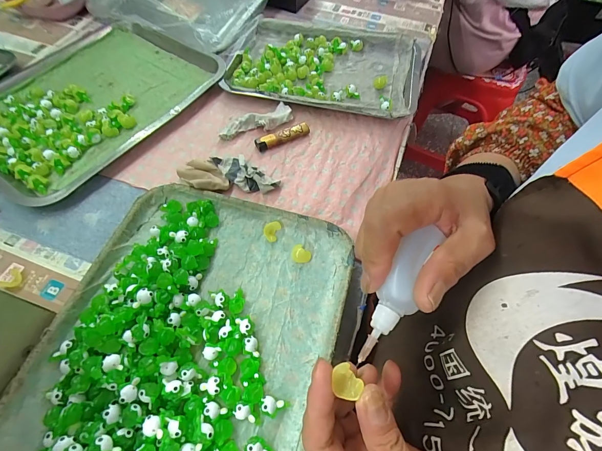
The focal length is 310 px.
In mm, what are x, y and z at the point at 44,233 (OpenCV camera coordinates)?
(-303, 10, 362)

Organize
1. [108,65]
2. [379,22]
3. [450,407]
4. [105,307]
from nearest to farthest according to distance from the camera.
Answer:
[450,407], [105,307], [108,65], [379,22]

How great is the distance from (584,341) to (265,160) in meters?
0.365

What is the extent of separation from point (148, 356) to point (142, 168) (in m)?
0.248

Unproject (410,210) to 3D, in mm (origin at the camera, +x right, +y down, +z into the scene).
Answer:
(68, -9, 191)

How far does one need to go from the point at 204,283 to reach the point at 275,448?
167 mm

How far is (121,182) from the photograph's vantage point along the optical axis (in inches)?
15.80

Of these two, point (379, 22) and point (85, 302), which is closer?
point (85, 302)

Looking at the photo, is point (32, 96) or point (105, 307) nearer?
point (105, 307)

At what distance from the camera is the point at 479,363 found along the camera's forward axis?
0.228m

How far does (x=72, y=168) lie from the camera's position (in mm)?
409

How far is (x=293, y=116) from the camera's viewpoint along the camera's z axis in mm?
457

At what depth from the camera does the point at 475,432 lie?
0.213m

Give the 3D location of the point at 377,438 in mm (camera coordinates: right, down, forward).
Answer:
(45, 125, 180)

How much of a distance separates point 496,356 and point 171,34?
62.3 cm

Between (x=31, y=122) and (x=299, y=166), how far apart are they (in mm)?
383

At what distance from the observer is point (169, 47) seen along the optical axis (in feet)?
1.723

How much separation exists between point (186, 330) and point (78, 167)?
285 millimetres

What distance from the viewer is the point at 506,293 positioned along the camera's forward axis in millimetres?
211

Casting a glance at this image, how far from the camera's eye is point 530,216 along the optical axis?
8.10 inches

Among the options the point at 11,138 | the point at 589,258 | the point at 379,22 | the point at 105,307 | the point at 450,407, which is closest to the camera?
the point at 589,258

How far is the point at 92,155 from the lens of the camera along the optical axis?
0.422m

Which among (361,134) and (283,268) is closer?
(283,268)
